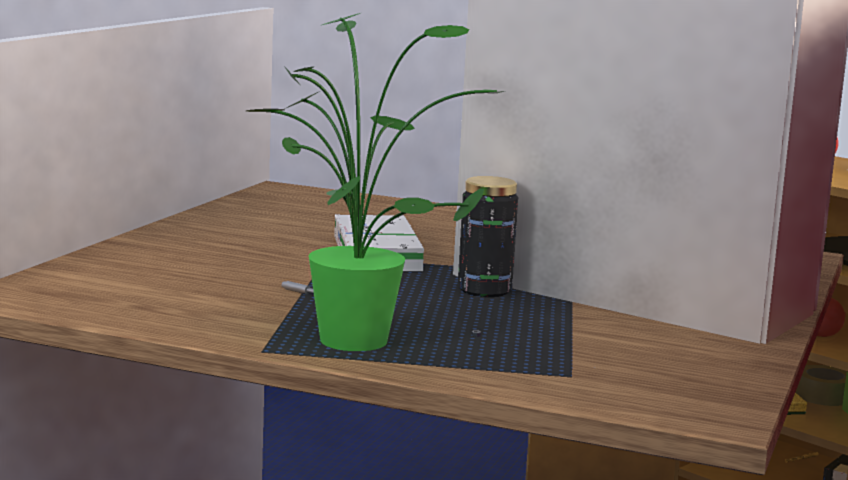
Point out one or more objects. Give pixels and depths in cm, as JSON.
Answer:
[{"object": "plug", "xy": [297, 287], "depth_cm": 184.6}]

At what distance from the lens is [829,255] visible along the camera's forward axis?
7.219 feet

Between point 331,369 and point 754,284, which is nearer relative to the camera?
point 331,369

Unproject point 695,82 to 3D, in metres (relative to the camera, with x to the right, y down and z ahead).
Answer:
(0.328, -0.190, 1.725)

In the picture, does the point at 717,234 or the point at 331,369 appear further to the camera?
the point at 717,234

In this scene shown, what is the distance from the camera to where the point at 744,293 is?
5.694ft

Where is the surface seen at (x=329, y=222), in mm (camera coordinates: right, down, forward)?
(-149, -28, 2250)

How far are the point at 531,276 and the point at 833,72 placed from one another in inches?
18.31

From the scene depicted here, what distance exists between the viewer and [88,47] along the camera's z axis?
1.97 metres

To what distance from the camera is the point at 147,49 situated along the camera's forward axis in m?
2.11

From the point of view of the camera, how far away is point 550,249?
1.88 m

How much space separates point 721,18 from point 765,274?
1.019 feet

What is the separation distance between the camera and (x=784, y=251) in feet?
5.69

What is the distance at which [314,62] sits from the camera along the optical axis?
5018 millimetres

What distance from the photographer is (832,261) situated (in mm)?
2164

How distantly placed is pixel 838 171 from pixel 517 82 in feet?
3.71

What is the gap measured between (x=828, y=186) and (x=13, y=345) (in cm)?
108.8

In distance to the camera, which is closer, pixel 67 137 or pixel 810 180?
pixel 810 180
